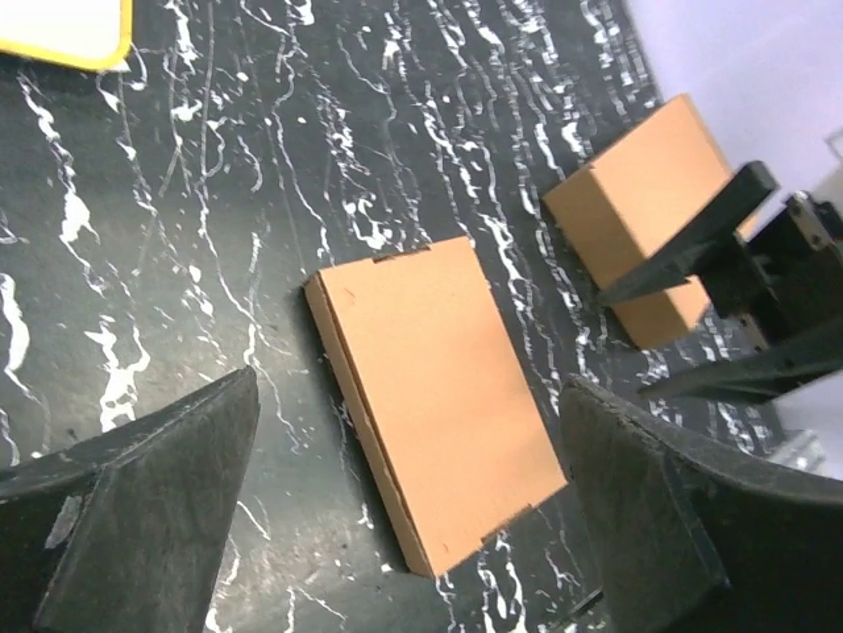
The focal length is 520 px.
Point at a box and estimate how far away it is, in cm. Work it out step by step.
Pixel: (445, 418)
Edges: (385, 259), (491, 535)
Size in the image = √((491 − 385)² + (535 − 259)²) = 296 px
Actual size ≈ 19.4 cm
Depth = focal length × actual size / size in the image = 520 × 19.4 / 296 = 34.1 cm
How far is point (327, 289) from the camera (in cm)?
31.9
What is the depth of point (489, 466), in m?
0.349
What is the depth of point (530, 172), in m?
0.510
